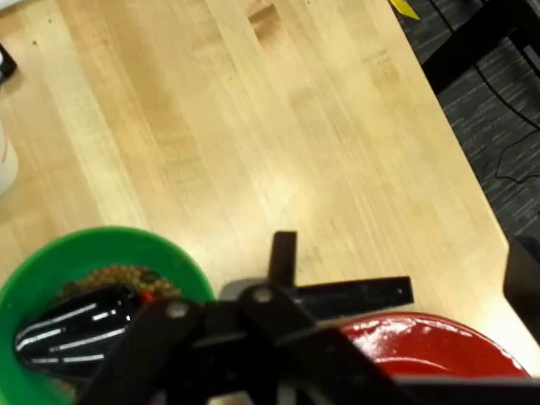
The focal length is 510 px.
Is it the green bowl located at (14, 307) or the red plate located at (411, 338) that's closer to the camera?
The green bowl.
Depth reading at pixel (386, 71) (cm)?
42.8 cm.
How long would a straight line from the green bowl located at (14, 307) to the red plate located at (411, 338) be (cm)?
25.2 cm.
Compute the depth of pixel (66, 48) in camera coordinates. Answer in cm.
38.0 cm.
